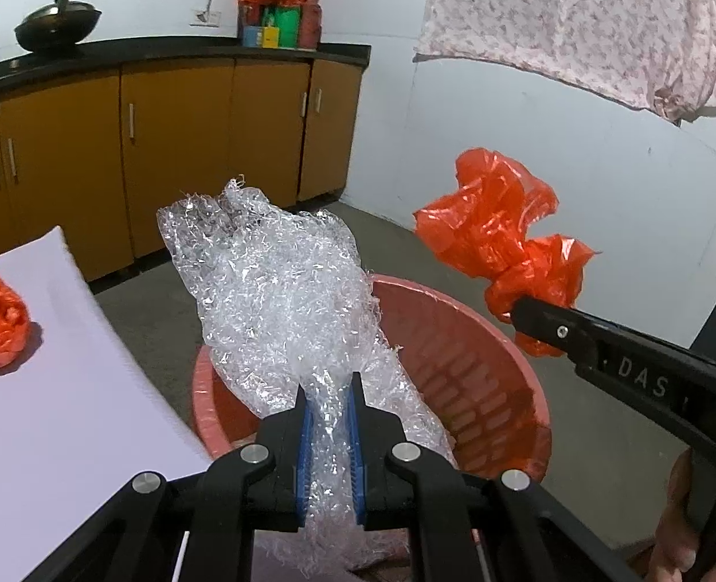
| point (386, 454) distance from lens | 75 mm |
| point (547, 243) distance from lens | 160 mm |
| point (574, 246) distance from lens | 153 mm |
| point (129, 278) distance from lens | 1050 mm |
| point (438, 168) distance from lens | 1494 mm |
